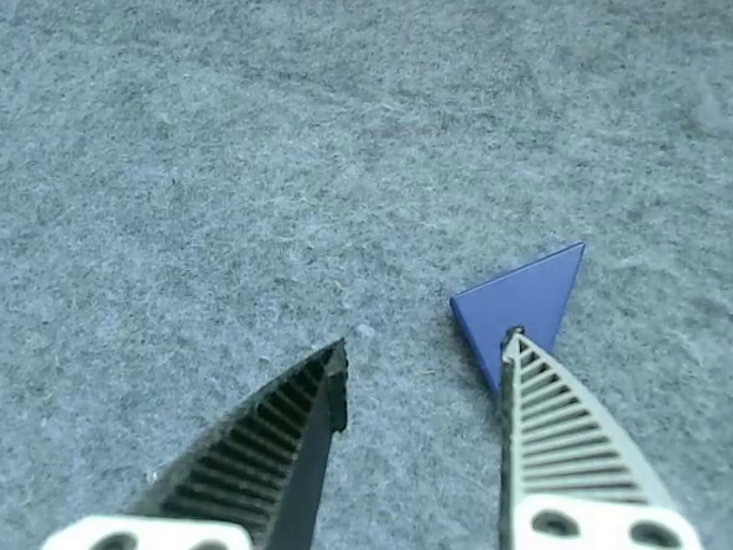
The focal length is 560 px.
<question>Report the depth value at the dark blue triangle at pixel [520, 302].
Options: 130.1 centimetres | 33.8 centimetres | 17.3 centimetres | 66.3 centimetres</question>
<answer>17.3 centimetres</answer>
<question>From this vantage point, how far off is point [290, 300]?
Options: 6.8 centimetres | 13.5 centimetres | 19.1 centimetres | 9.6 centimetres</question>
<answer>19.1 centimetres</answer>
<question>Checking: how far is point [63, 372] from my camera right now?
Options: 8.8 centimetres | 41.5 centimetres | 89.9 centimetres | 19.1 centimetres</question>
<answer>19.1 centimetres</answer>
